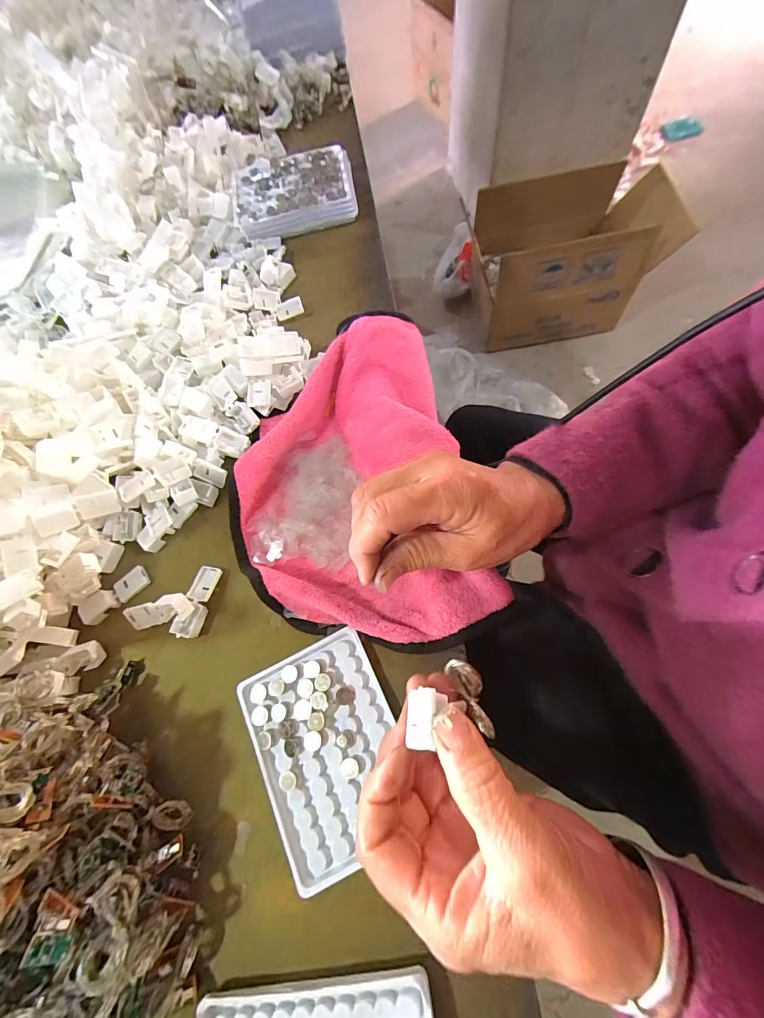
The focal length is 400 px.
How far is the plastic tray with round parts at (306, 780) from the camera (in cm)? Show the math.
Edges: (293, 654), (357, 871)
Physical size ≈ 15.0 cm
Size in pixels = √((357 - 293)² + (871 - 654)²) = 226 px
Distance from the camera = focal length × physical size / size in pixels = 400 × 15.0 / 226 = 26.5 cm
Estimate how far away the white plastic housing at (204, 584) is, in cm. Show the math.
Edges: (213, 567), (195, 602)
Physical size ≈ 3.2 cm
Size in pixels = √((213 - 195)² + (602 - 567)²) = 39 px
Distance from the camera = focal length × physical size / size in pixels = 400 × 3.2 / 39 = 32.8 cm
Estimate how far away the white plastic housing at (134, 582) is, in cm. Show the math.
Edges: (115, 597), (147, 572)
Physical size ≈ 3.3 cm
Size in pixels = √((147 - 115)² + (597 - 572)²) = 41 px
Distance from the camera = focal length × physical size / size in pixels = 400 × 3.3 / 41 = 32.2 cm
